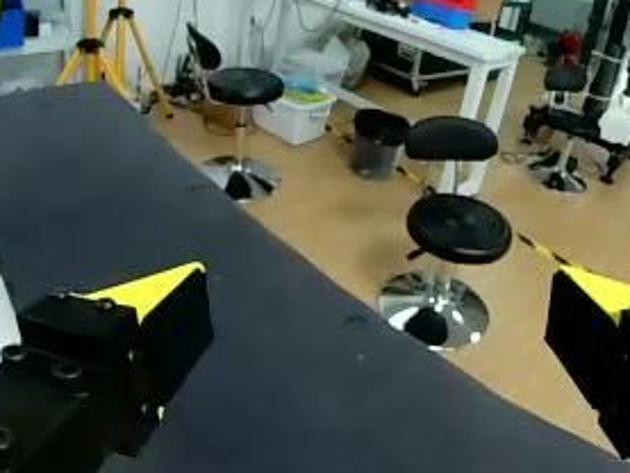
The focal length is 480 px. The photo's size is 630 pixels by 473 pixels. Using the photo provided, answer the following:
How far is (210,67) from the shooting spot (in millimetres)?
1603

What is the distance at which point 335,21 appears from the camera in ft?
9.98

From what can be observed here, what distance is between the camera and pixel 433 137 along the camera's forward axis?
1.39 m

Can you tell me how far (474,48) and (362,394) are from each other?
5.246 feet

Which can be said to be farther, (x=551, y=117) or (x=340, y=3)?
(x=551, y=117)

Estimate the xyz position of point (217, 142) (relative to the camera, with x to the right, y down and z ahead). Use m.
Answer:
(-0.515, -0.473, 2.437)

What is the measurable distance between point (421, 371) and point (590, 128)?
2.46 metres

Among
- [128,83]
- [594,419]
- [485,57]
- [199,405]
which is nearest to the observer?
[199,405]

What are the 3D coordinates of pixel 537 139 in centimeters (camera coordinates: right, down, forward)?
(152.2, -61.6, 298.6)

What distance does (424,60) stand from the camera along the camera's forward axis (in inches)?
130.74

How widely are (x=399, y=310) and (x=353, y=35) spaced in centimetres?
236.7

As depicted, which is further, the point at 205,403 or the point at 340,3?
the point at 340,3

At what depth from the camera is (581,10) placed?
4398mm

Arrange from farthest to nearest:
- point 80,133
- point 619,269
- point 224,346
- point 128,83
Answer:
point 128,83
point 619,269
point 80,133
point 224,346

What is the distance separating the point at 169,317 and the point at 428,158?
4.527 ft

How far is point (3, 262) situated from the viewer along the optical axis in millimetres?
445

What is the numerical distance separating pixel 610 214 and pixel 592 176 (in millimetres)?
469

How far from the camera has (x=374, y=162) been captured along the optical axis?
227.2 cm

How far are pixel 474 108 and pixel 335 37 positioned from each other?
1.62 metres

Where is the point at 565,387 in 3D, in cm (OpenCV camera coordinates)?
(76.4, 53.6, 135.1)

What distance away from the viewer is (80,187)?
57.9 cm

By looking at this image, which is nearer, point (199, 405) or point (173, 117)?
point (199, 405)

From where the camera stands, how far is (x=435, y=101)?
3315mm
